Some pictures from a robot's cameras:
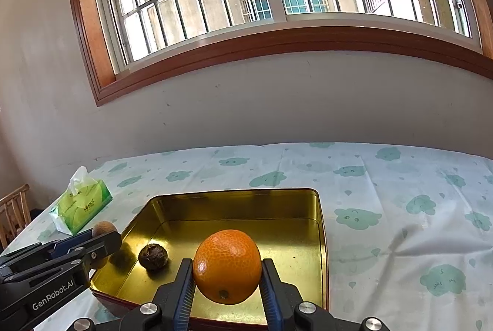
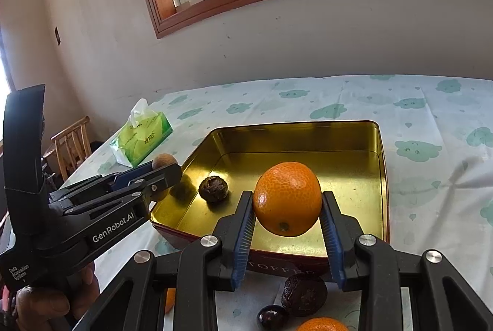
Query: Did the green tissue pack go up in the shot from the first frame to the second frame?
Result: yes
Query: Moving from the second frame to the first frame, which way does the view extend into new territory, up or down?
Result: up
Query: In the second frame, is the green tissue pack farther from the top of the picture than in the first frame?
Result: no
